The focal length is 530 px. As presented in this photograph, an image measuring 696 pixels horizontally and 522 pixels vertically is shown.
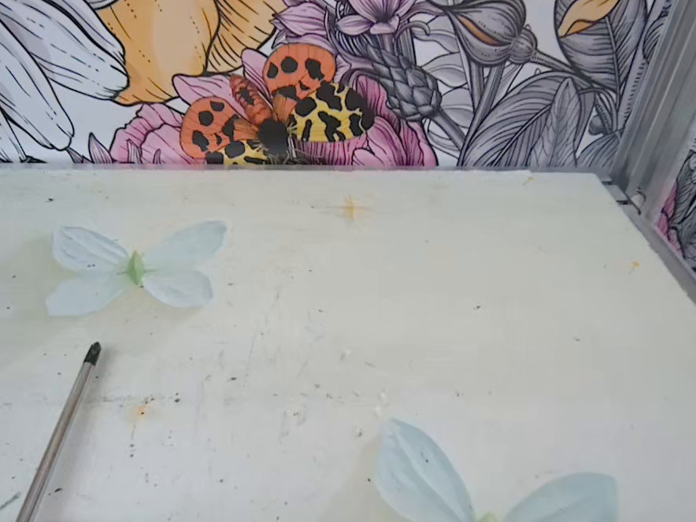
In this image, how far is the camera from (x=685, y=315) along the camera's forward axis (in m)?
0.307

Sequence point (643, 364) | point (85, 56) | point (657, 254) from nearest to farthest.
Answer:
point (643, 364), point (657, 254), point (85, 56)

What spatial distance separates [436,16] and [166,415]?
328mm

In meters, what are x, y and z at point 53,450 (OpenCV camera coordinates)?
(-0.122, 0.075, 0.216)

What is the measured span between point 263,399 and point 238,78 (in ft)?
0.870

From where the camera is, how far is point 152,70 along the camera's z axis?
41.8cm

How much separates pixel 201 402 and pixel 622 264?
0.272 metres

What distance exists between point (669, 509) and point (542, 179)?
9.91 inches

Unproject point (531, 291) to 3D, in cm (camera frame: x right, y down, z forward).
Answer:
(11.0, 1.9, 31.2)

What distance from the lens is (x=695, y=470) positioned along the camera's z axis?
224mm

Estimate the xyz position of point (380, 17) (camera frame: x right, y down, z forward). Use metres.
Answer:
(0.025, -0.162, 0.409)

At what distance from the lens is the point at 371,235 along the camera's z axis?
348 millimetres

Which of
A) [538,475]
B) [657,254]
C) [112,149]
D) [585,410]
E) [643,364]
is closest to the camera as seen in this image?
[538,475]

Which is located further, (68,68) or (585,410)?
(68,68)

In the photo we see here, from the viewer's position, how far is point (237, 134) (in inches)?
17.63

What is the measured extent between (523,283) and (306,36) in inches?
9.16

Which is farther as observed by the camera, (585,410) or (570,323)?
(570,323)

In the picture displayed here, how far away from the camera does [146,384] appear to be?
248 mm

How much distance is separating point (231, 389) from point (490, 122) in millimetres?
322

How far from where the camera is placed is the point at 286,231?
0.348 meters

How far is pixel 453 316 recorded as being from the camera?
0.293 metres

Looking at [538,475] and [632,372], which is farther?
[632,372]

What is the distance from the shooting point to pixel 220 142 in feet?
1.472
